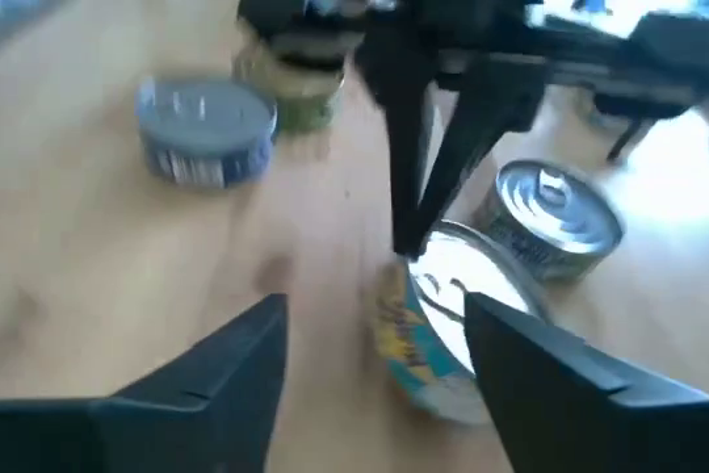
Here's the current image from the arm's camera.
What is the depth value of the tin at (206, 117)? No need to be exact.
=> 261 mm
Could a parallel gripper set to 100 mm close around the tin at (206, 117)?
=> yes
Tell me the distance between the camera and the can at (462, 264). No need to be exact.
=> 184 mm
